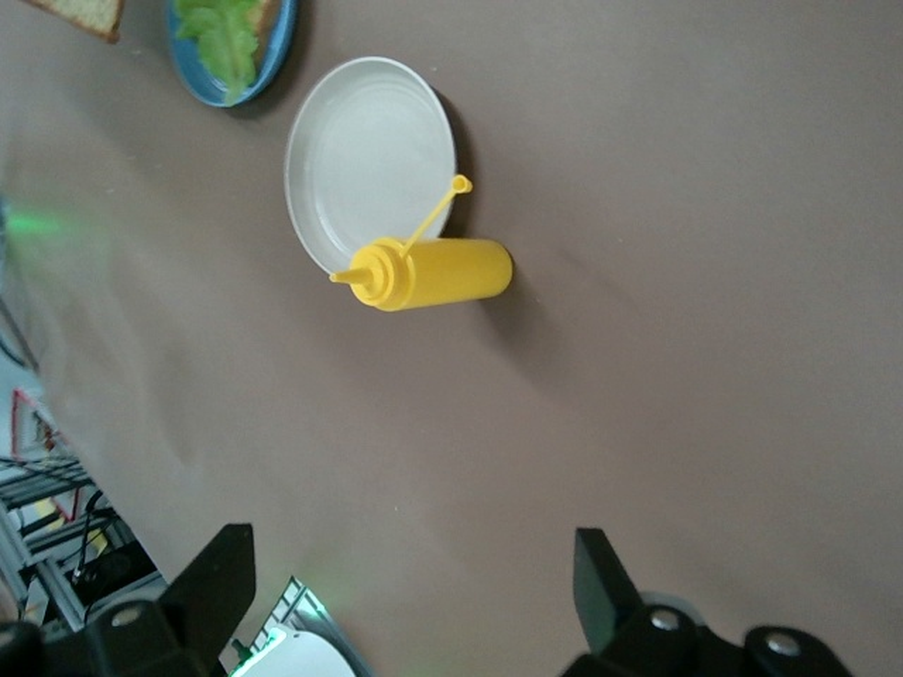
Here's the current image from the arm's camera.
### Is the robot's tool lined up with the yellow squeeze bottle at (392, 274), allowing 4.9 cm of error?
No.

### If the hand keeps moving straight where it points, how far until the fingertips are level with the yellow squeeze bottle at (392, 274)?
~6.8 in.

